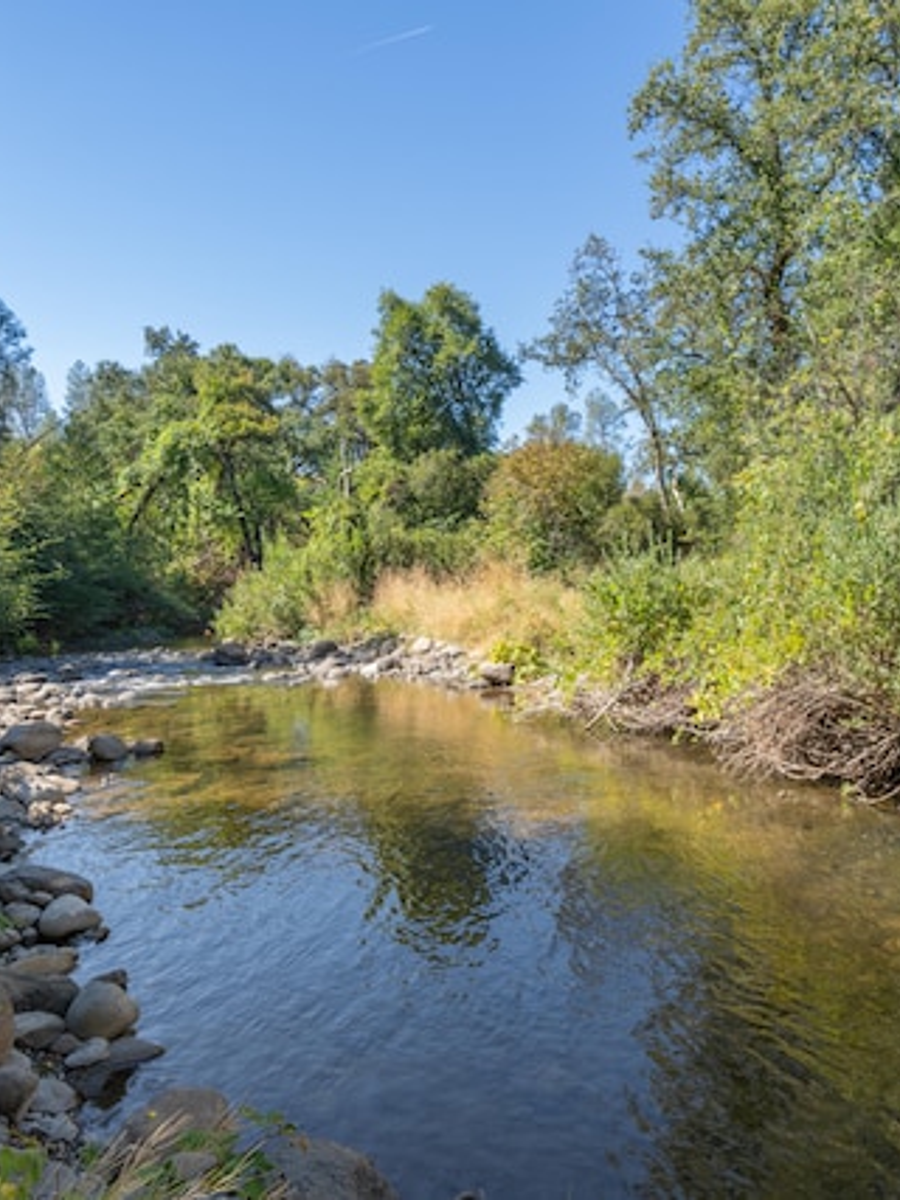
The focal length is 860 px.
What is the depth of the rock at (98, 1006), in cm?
402.0
